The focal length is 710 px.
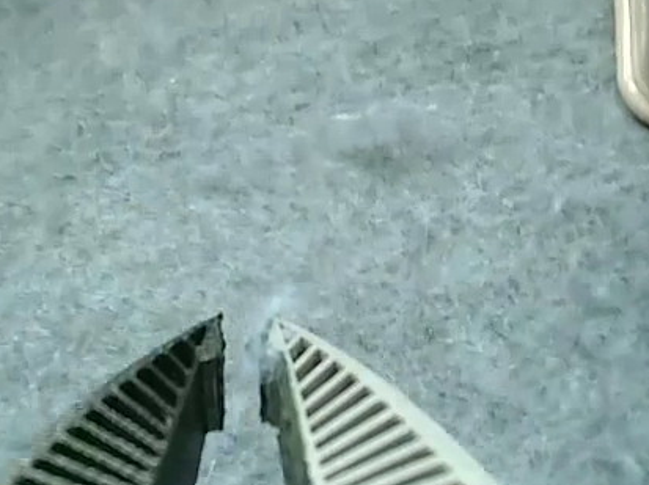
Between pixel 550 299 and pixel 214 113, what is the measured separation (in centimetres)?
10.6

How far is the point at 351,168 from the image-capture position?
19.4cm

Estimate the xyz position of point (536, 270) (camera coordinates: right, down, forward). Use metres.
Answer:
(0.050, 0.007, 0.175)

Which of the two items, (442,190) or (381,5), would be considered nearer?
(442,190)

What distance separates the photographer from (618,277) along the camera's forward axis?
0.560ft

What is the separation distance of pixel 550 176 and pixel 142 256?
11.0 centimetres

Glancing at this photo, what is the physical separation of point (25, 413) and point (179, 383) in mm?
90

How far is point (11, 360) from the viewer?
19.1 centimetres

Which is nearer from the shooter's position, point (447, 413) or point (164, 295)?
point (447, 413)

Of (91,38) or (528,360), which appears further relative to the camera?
(91,38)

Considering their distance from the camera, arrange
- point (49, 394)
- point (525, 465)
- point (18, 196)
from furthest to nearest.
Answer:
point (18, 196)
point (49, 394)
point (525, 465)

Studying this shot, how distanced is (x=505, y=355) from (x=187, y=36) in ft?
0.447

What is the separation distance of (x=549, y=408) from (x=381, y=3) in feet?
0.406

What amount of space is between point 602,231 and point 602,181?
1.3cm

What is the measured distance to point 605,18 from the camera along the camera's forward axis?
0.198 meters

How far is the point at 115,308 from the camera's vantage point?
7.52 inches

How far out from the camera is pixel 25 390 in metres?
0.187

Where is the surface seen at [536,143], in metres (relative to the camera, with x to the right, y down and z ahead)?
(0.054, -0.025, 0.187)

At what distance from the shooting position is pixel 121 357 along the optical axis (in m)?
0.185

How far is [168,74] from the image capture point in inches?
8.59

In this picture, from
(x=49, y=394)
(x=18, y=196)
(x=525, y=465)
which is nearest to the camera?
(x=525, y=465)

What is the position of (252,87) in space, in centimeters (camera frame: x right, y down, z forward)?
(-2.2, -4.7, 21.1)

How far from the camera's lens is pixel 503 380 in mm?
166
